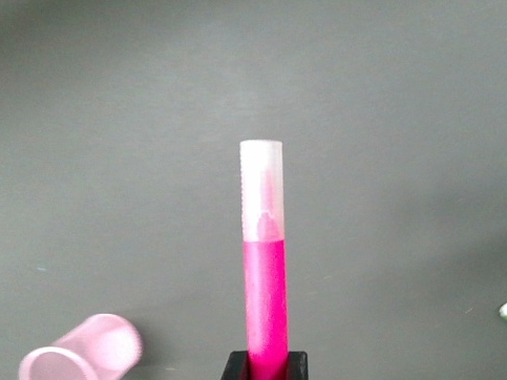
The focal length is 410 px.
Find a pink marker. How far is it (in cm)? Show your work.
Position in the image: (260, 155)
Edge pixels: (246, 314), (286, 312)
Size in the image = sqrt((286 - 246)^2 + (314 - 312)^2) = 40 px
Physical size ≈ 1.4 cm
Depth = focal length * physical size / size in the image = 410 * 1.4 / 40 = 14.3 cm
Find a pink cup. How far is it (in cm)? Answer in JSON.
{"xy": [66, 376], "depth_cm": 48.5}
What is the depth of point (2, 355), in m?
0.56
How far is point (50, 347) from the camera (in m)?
0.43
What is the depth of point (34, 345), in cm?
54.8
